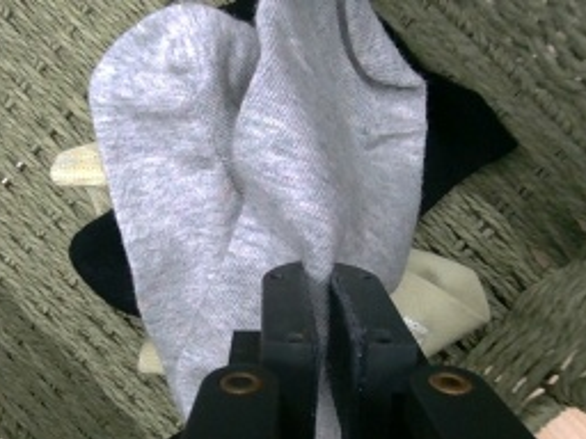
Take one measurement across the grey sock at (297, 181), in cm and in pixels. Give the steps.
Physical size ~ 9.7 cm
Opposite edges: (119, 226), (421, 151)
Size in the image = sqrt((421 - 119)**2 + (226 - 151)**2) = 311 px
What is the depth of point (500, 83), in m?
0.192
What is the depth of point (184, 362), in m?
0.165
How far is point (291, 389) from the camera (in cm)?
8.0
